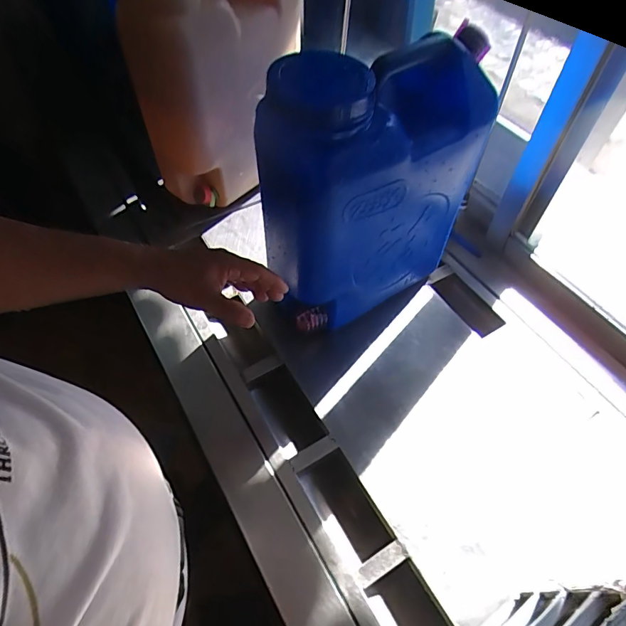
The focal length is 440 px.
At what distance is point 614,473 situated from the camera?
719mm

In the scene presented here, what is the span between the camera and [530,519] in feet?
2.478

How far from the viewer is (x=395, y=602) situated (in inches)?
25.26

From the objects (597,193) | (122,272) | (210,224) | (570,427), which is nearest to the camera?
(122,272)

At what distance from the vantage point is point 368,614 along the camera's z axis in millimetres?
568

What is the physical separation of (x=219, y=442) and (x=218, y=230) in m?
0.487

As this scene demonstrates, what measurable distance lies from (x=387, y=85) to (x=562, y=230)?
0.678 m

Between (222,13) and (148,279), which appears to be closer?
(148,279)

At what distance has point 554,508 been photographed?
74.4 cm

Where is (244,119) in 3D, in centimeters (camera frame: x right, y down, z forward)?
(-12.7, -35.8, 81.6)

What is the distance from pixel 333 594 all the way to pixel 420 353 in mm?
407

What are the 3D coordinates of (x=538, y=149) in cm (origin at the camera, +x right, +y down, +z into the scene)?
(40.2, -29.2, 78.1)

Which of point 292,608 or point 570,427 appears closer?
point 292,608

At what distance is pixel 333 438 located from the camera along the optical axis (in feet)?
2.302

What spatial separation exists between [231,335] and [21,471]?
2.034ft

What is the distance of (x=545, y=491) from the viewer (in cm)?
75.8

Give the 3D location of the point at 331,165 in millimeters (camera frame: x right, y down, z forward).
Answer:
(22, -175, 522)

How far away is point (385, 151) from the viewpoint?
531mm

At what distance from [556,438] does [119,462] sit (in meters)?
0.733

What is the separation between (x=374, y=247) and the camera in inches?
25.74

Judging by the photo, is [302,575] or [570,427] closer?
[302,575]

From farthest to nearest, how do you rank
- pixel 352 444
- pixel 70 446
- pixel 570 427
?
1. pixel 570 427
2. pixel 352 444
3. pixel 70 446

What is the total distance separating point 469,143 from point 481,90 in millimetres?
67
